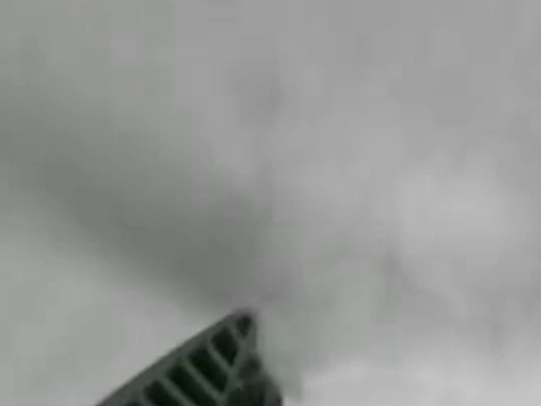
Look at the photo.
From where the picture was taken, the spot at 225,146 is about 129 millimetres away.
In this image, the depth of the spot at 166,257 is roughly 135 millimetres.
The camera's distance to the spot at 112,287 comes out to 137 millimetres.
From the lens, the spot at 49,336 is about 140 millimetres away.
